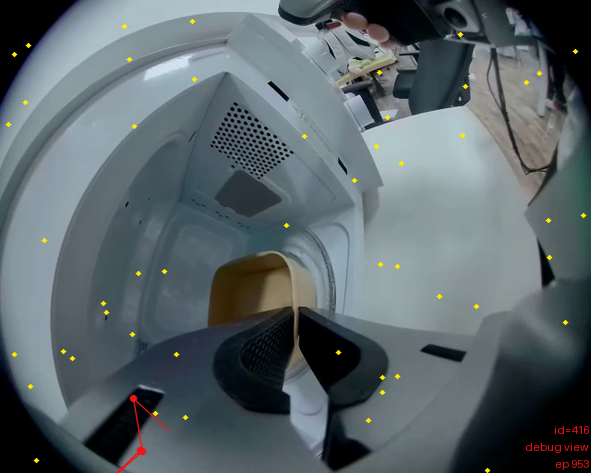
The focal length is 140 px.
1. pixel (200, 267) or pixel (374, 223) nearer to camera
Pixel (374, 223) is the nearer one.
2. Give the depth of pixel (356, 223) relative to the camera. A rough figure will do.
Looks like 16 centimeters.
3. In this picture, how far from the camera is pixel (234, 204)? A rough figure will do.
Around 21 centimeters.
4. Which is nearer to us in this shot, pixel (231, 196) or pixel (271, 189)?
I'd say pixel (271, 189).
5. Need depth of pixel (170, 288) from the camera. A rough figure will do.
I'd estimate 20 centimeters.
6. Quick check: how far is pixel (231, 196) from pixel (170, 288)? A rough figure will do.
Looks like 21 centimeters.
